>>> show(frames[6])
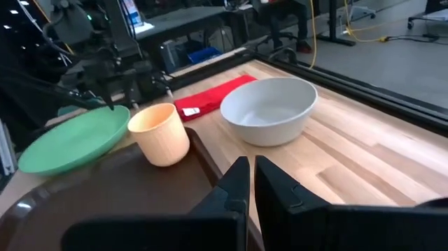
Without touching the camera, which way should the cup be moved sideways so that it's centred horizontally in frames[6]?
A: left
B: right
B
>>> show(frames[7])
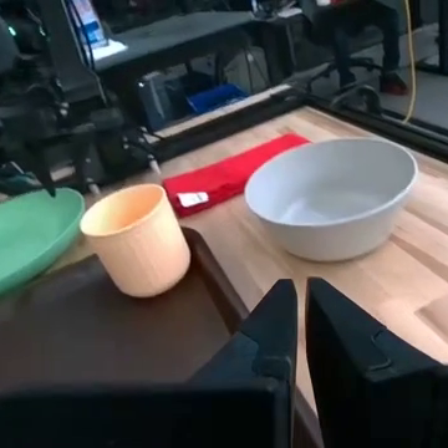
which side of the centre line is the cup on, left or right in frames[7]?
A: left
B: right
A
